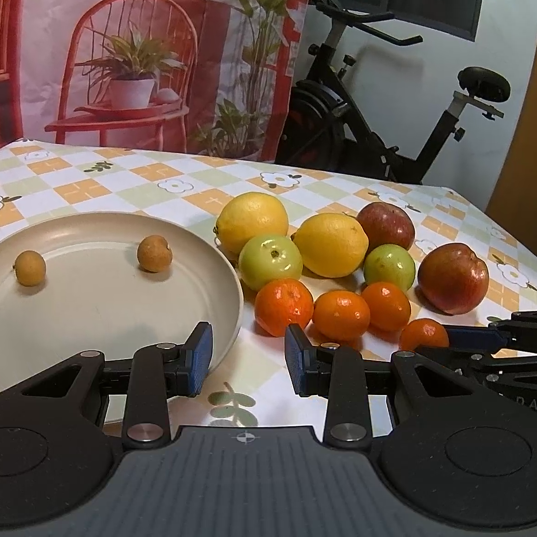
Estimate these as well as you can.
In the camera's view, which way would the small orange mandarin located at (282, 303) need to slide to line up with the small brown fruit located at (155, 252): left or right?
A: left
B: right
A
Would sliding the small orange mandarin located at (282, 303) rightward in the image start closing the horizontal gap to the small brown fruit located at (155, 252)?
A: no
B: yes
A
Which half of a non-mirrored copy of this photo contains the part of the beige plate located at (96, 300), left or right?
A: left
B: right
A
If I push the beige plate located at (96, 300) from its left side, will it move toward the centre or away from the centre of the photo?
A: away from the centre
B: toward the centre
B
